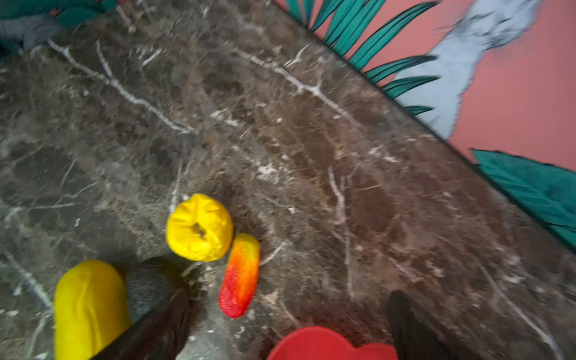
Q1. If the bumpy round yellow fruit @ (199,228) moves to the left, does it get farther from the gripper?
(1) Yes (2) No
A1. (1) Yes

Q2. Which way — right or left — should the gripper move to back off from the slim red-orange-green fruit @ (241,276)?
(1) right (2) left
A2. (1) right

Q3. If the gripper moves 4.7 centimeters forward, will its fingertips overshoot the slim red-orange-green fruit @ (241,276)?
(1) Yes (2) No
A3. (2) No

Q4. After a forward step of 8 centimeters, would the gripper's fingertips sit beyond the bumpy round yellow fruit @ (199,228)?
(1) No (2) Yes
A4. (1) No

